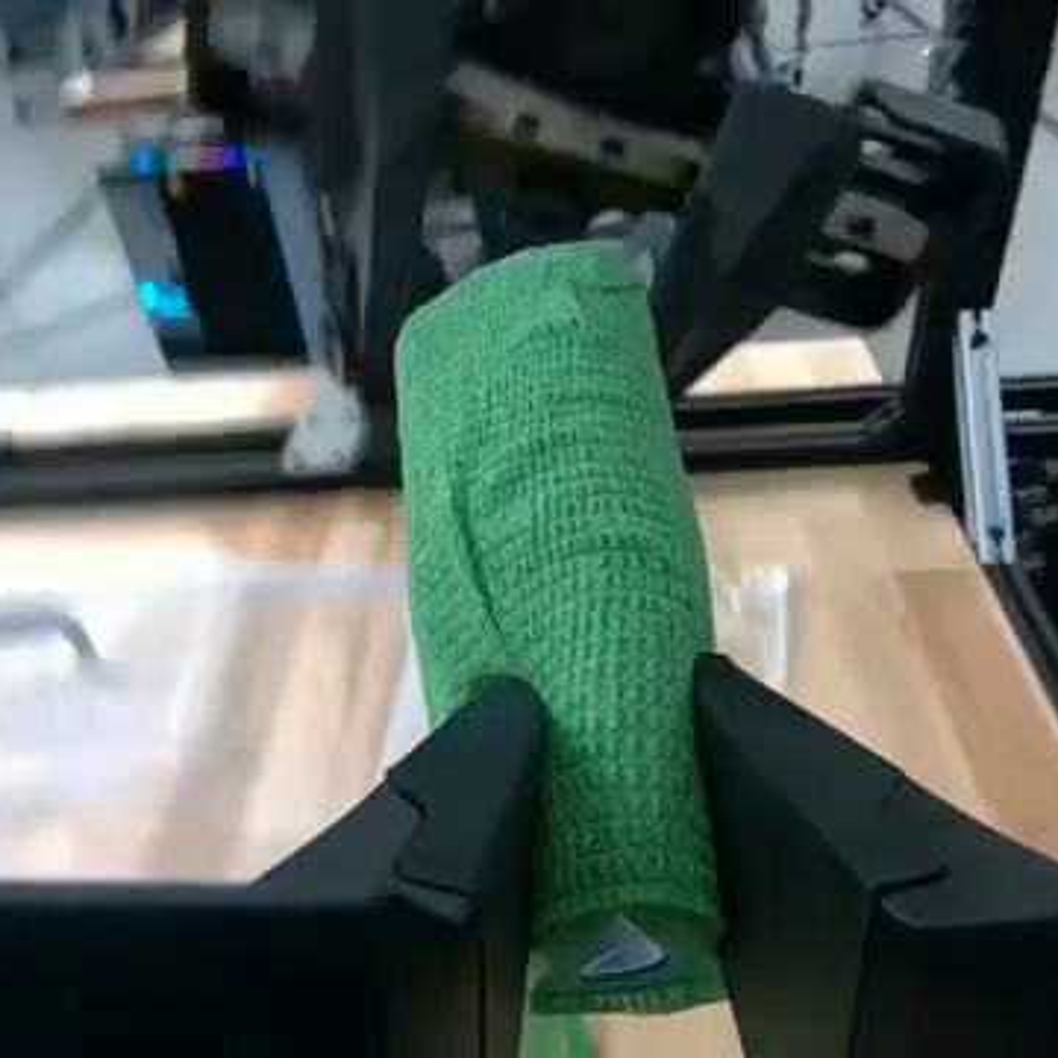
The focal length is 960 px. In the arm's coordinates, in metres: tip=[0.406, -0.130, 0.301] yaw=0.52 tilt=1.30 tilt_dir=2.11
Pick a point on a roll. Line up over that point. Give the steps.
Roll: at (551, 501)
Spot straight below the gripper: (599, 702)
Offset right in the picture ≈ -0.003 m
Offset up in the picture ≈ 0.019 m
Picture right, in the arm's axes = (cos(yaw), sin(yaw)) = (cos(0.52), sin(0.52)) = (0.868, 0.497)
Picture up, in the arm's axes = (-sin(yaw), cos(yaw)) = (-0.497, 0.868)
Move = offset right × picture right + offset up × picture up = -0.003 × (0.868, 0.497) + 0.019 × (-0.497, 0.868) = (-0.012, 0.015) m
Target = tip + move = (0.406, -0.130) + (-0.012, 0.015) = (0.394, -0.115) m
Distance to move = √((-0.012)² + 0.015²) = 0.019 m
Lined up before the move (within 0.02 m)? 0.019 < 0.02, so yes
